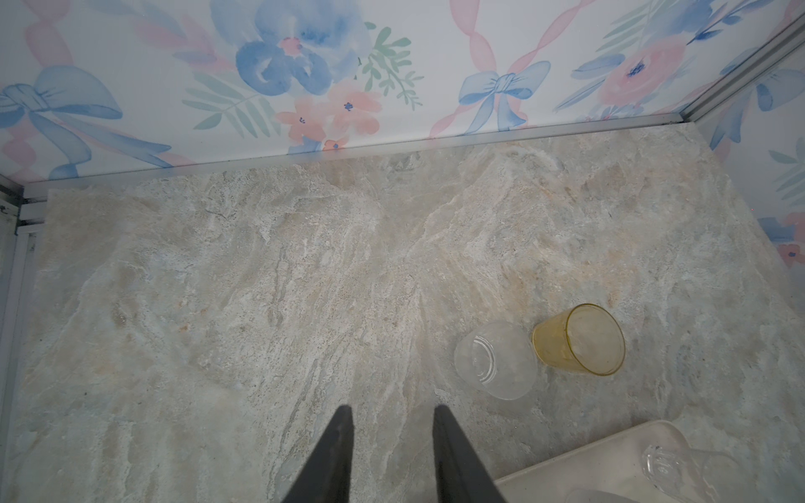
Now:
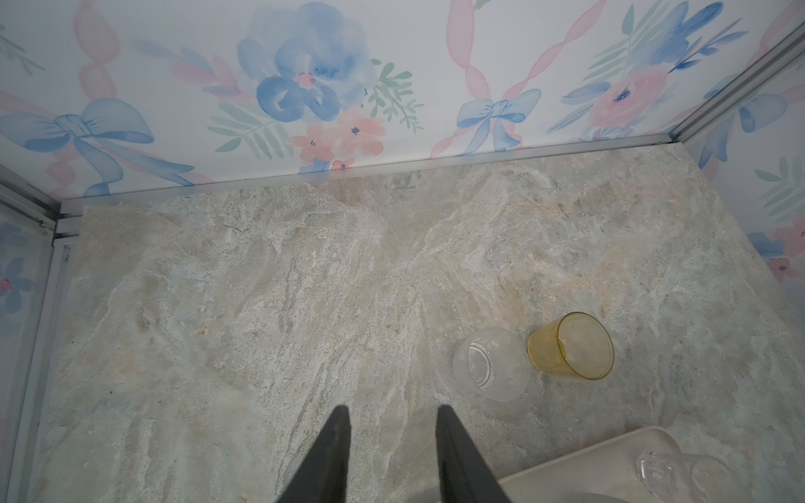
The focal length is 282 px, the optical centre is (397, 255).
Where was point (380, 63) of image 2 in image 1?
[375, 27]
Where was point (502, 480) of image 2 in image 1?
[504, 479]
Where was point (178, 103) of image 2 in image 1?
[147, 72]
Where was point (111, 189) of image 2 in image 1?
[79, 171]
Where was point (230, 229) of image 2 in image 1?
[213, 215]
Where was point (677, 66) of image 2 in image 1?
[697, 36]
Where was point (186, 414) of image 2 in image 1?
[169, 415]
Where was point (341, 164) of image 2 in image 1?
[333, 144]
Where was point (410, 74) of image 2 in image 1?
[409, 42]
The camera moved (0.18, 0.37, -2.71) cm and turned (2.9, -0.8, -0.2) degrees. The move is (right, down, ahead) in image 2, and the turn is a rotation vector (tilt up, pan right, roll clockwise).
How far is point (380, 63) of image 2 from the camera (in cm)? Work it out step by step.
Same point in image 1: (375, 27)
Lens distortion: small, but non-square pixels can throw off triangulation
Depth by eye ≈ 35.1 cm
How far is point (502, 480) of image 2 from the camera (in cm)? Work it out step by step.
Same point in image 1: (504, 479)
Lens distortion: small, but non-square pixels can throw off triangulation
Depth by eye ≈ 32.9 cm
